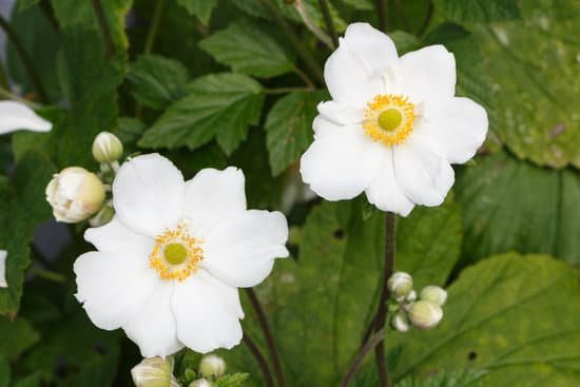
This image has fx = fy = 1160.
* **true width of the white petal at 246,247:** 2.4 cm
* **the cluster of buds at 87,186 major axis length:** 3.4 cm
* **the flower petal at 113,286 camera depth:** 41.1 cm
* **the green leaf at 209,114 size along longest axis:** 5.8 cm
